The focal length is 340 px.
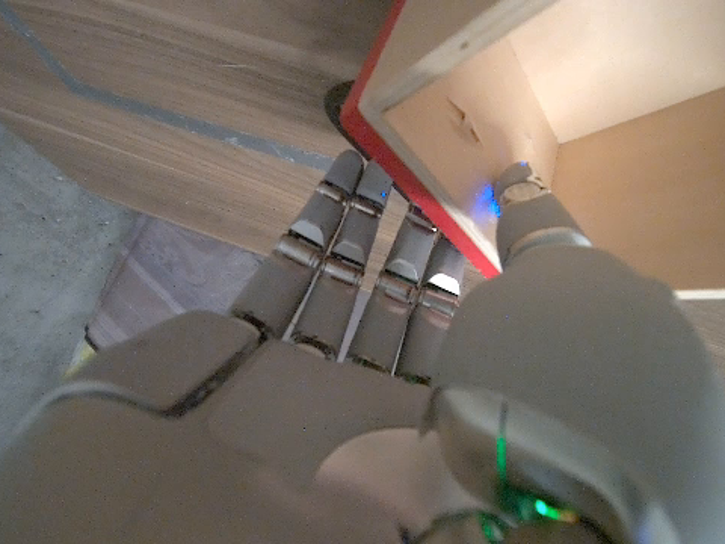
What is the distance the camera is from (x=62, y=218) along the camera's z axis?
1.888 feet

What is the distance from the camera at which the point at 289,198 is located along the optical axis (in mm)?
354

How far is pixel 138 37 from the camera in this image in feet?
0.798

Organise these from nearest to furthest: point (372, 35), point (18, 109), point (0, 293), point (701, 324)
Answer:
point (372, 35) → point (701, 324) → point (18, 109) → point (0, 293)

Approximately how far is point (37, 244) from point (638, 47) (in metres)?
0.740

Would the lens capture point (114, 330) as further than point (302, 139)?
Yes

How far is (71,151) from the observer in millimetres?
465

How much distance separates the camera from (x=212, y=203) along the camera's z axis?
1.440 feet

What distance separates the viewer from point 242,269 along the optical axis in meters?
0.551

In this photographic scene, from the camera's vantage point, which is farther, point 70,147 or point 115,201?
point 115,201

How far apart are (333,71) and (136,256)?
0.504 meters

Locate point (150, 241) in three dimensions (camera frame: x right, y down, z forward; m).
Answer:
(-0.338, -0.045, 0.566)

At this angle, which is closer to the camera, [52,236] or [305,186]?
[305,186]

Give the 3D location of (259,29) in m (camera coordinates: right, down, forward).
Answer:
(-0.058, -0.127, 0.200)

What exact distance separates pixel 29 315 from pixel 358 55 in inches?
26.38

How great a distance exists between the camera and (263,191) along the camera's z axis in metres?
0.360

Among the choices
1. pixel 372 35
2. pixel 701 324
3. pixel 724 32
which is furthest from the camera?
pixel 701 324

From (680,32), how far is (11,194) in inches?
28.21

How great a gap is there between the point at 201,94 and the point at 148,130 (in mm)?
113

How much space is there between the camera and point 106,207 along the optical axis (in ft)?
2.073

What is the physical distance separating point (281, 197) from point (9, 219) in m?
0.440

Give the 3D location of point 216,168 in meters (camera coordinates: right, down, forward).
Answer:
(-0.148, -0.097, 0.358)

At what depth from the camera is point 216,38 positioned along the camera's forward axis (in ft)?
0.714
